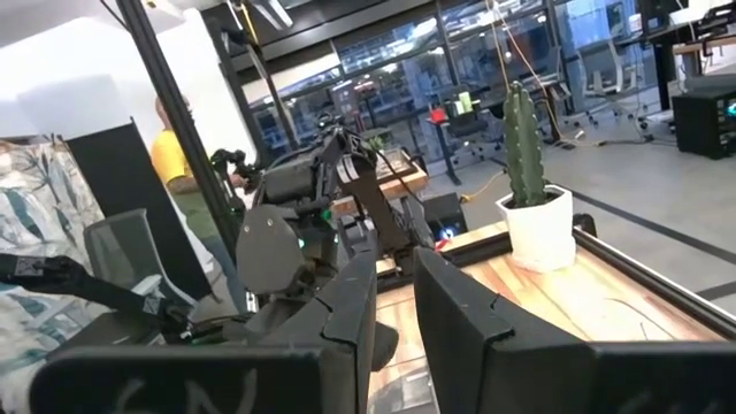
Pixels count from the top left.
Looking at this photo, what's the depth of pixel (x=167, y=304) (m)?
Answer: 0.90 metres
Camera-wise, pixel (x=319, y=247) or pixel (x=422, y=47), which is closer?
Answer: Pixel (x=319, y=247)
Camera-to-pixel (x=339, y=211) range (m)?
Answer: 1.85 metres
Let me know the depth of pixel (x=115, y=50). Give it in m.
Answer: 3.34 metres
